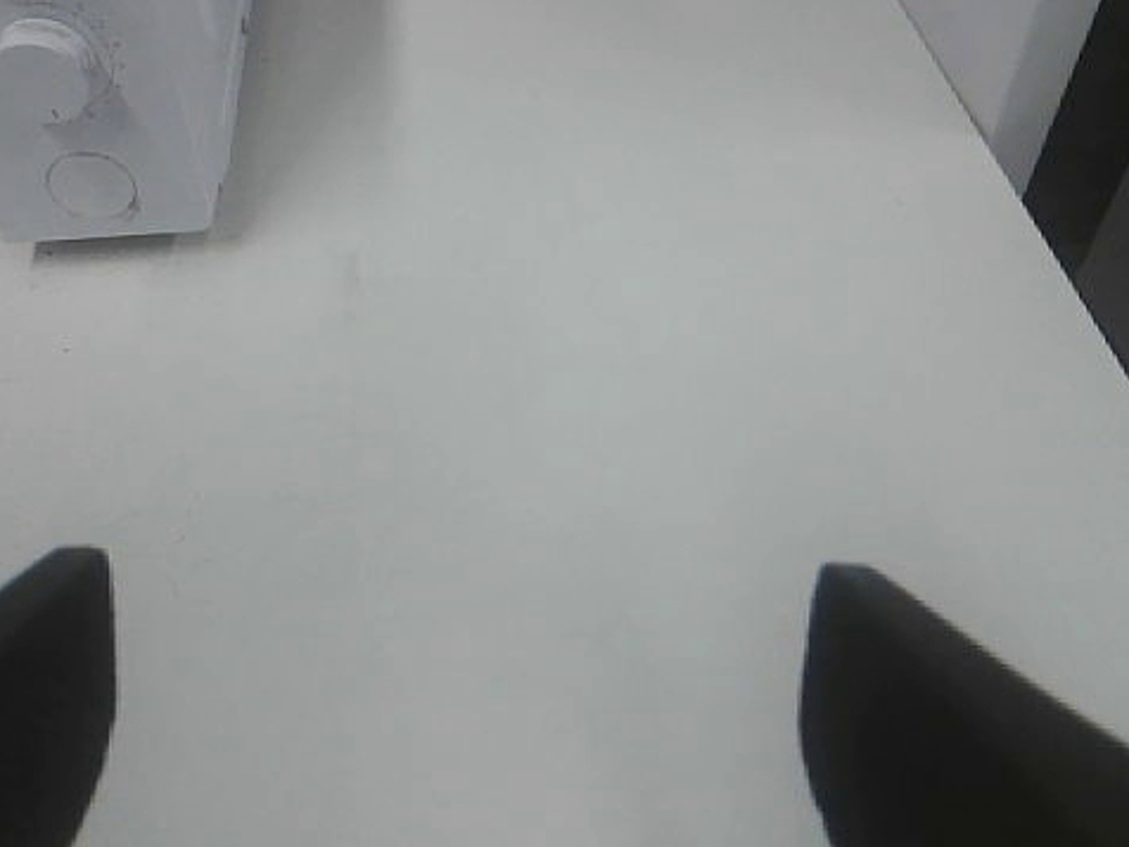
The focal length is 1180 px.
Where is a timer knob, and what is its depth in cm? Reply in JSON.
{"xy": [46, 74], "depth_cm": 43.6}
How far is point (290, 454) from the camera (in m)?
0.451
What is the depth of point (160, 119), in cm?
47.3
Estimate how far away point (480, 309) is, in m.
0.501
